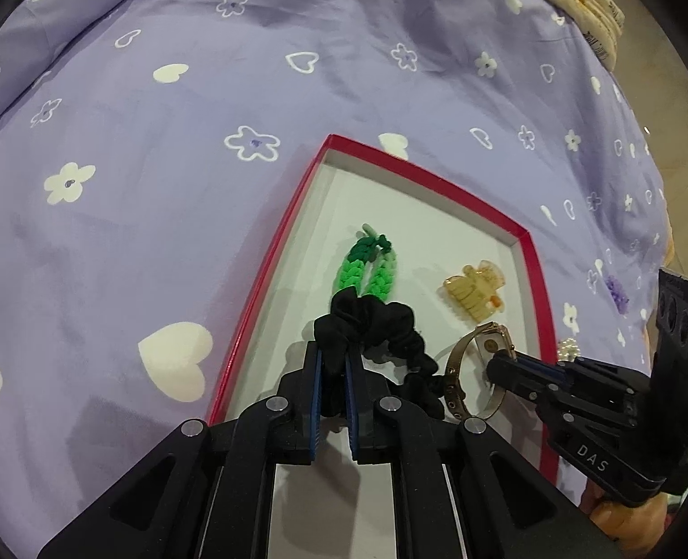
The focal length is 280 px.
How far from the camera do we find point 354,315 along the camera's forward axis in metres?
0.127

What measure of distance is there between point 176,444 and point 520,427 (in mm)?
212

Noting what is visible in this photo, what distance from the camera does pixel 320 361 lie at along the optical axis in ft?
0.335

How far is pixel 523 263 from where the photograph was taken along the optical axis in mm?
226

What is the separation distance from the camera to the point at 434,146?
26.9 cm

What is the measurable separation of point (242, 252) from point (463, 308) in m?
0.152

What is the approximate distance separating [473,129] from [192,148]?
325mm

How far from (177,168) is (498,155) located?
0.360 metres

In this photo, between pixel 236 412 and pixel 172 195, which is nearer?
pixel 236 412

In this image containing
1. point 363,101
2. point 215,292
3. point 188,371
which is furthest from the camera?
point 363,101

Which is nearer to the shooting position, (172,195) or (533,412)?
(172,195)

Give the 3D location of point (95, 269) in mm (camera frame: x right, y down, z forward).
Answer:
(-130, -6, 102)

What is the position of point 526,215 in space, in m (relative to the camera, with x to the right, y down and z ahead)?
(0.225, -0.079, 0.281)

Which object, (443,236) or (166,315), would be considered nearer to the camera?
(166,315)

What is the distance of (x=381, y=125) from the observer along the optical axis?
25.4 cm

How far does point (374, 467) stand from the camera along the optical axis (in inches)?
4.62

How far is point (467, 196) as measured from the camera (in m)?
0.218

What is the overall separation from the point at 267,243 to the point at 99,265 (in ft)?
0.325

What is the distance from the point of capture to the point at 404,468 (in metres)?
0.053

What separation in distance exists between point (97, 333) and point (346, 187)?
19.1cm

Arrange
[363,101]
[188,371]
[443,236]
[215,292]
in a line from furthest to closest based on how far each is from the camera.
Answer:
[363,101] → [443,236] → [215,292] → [188,371]

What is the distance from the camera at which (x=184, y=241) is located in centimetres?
13.2

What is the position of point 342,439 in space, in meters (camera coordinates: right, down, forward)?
(0.000, 0.078, 0.120)
